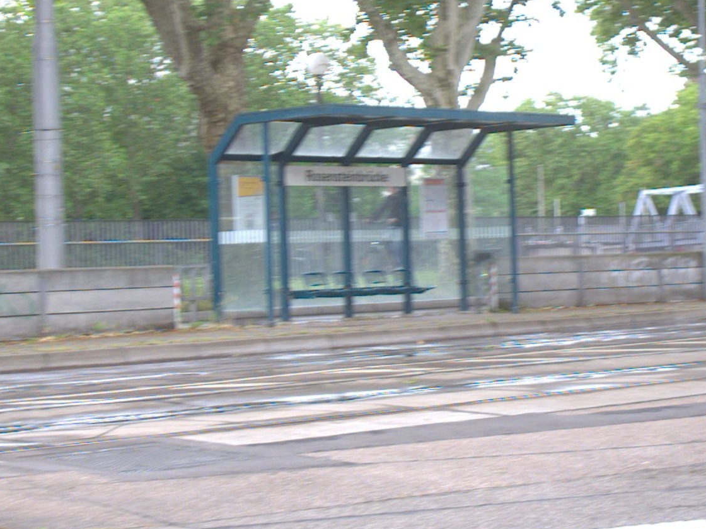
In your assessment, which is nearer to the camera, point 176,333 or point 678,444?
point 678,444

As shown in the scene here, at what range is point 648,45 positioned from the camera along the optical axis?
5339 cm

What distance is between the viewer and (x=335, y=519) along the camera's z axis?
380 inches

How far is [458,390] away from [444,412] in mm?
1564

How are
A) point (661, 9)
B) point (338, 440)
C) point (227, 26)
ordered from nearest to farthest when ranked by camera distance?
point (338, 440) < point (227, 26) < point (661, 9)

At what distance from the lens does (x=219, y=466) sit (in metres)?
11.4

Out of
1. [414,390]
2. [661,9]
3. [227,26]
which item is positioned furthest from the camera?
[661,9]

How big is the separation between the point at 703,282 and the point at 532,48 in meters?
6.97

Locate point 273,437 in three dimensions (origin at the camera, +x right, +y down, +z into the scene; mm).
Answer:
(-461, 1004, 12569)

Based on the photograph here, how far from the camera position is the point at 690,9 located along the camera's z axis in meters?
52.4

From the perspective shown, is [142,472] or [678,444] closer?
[142,472]

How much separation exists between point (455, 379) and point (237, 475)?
20.9 feet

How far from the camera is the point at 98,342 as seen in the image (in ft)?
69.3

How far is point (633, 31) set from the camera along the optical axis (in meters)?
54.6

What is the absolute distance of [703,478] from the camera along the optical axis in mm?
11055

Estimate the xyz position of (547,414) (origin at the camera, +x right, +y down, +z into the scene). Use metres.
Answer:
(1.24, 0.95, 13.87)

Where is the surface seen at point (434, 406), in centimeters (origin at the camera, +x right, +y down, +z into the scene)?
(54, 94, 1442)

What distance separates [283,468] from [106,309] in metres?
13.6

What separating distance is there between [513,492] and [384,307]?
17371 mm

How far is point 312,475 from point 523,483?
3.52 ft

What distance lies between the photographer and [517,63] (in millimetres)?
38820

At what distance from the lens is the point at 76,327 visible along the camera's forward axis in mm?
24295

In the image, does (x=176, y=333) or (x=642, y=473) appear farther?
(x=176, y=333)
